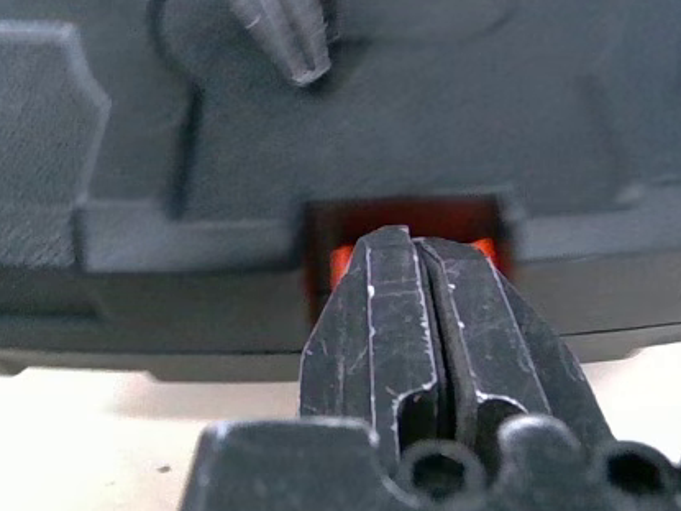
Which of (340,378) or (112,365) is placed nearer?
(340,378)

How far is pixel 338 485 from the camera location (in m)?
0.046

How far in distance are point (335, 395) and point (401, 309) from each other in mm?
13

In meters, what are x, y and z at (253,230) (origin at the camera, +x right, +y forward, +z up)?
(-0.015, 0.112, 0.004)

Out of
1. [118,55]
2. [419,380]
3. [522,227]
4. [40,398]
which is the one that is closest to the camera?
[419,380]

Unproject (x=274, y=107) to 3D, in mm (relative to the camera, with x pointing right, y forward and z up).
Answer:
(-13, 127, 29)

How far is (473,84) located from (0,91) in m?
0.095

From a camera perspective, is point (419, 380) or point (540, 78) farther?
point (540, 78)

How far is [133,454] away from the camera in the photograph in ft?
0.511

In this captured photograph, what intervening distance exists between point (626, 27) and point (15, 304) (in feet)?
0.453

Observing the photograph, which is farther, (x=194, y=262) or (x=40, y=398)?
(x=40, y=398)

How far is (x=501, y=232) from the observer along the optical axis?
0.377 feet

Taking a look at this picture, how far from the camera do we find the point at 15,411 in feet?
0.532

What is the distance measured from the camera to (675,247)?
0.113m

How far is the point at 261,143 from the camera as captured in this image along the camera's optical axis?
122mm

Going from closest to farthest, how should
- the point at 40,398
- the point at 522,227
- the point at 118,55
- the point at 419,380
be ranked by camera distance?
1. the point at 419,380
2. the point at 522,227
3. the point at 118,55
4. the point at 40,398

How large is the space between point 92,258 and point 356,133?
52 millimetres

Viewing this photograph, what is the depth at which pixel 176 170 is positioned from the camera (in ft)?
0.387

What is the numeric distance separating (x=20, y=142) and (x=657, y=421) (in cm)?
14.6

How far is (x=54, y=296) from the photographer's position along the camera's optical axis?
12.1 cm

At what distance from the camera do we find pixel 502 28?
139 millimetres

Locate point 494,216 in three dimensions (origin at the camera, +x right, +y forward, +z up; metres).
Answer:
(0.028, 0.116, 0.007)
